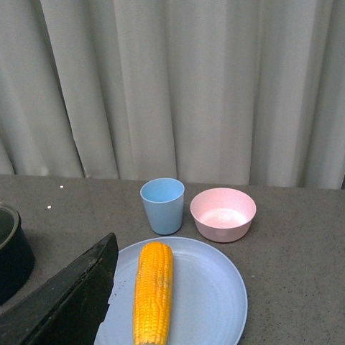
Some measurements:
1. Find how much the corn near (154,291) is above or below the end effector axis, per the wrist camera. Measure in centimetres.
Down 24.2 cm.
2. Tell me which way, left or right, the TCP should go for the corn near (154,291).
Left.
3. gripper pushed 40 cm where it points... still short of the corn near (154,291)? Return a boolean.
False
